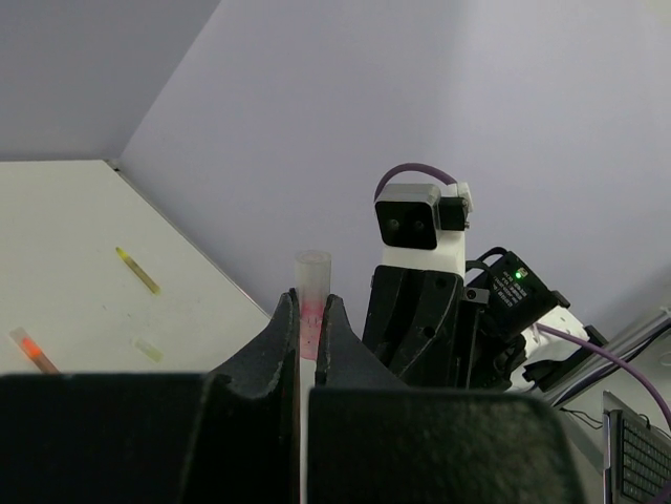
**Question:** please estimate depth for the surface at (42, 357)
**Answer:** 46.2 cm

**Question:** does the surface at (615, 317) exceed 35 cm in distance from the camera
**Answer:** yep

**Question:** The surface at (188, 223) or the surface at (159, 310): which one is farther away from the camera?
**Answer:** the surface at (188, 223)

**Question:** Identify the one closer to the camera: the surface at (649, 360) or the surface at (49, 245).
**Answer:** the surface at (49, 245)

